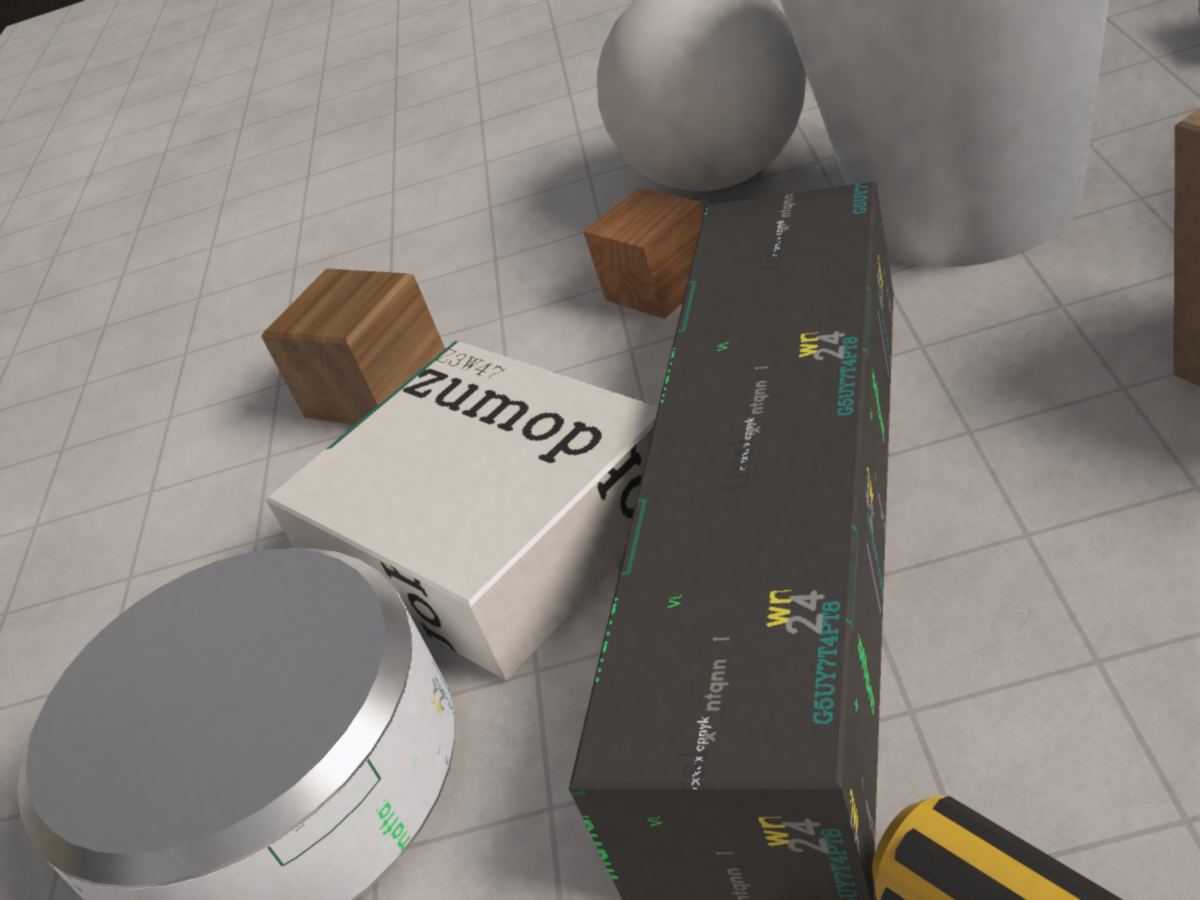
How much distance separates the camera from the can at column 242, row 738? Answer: The camera is 9.9 in from the can at column 242, row 738.
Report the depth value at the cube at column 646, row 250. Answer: The depth is 14.5 in.
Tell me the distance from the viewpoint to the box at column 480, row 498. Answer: 11.8 in, roughly.
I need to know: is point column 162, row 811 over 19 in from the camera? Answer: No
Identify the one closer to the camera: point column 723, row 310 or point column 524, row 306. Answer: Closer: point column 723, row 310
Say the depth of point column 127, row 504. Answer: About 15.2 in.
